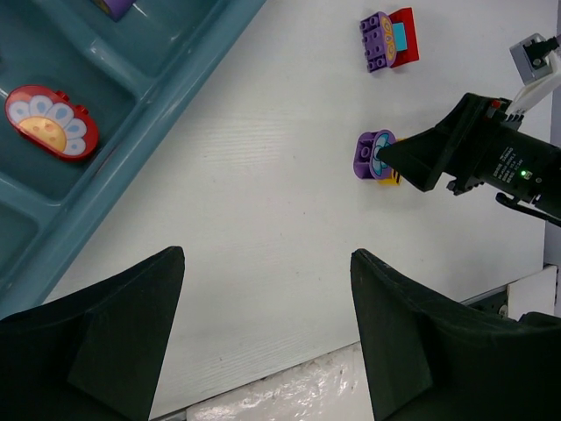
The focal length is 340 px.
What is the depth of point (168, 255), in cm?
13.2
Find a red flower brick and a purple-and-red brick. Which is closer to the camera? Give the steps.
Red flower brick: at (50, 123), depth ≈ 25.1 cm
Purple-and-red brick: at (390, 39), depth ≈ 40.8 cm
Depths: 25.1 < 40.8
Closer: red flower brick
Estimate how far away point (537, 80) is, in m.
0.298
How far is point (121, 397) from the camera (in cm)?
9.2
